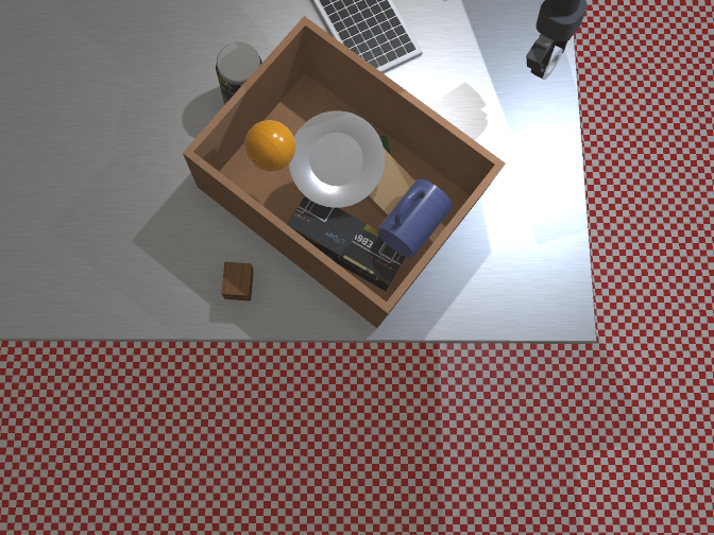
- sensor-to-mug seen at (414, 218) distance: 1.20 m.
- the plate seen at (337, 159) distance to camera: 1.25 m.
- the block seen at (237, 281) depth (from camera): 1.25 m.
- the surface at (233, 357) minus the box seen at (346, 242) depth: 0.77 m.
- the surface at (375, 520) distance from viewpoint: 1.97 m.
- point-to-point distance the block seen at (237, 281)–the mug seen at (414, 218): 0.31 m.
